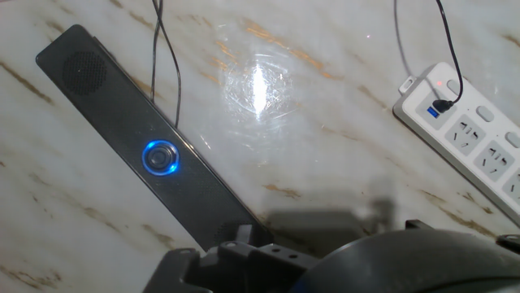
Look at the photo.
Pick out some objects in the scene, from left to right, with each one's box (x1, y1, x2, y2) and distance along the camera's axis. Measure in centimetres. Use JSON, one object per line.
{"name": "black soundbar speaker", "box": [37, 25, 272, 250], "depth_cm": 36.9}
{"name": "white power strip", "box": [393, 63, 520, 225], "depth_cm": 39.6}
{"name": "thin black cable", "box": [433, 0, 463, 113], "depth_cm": 38.7}

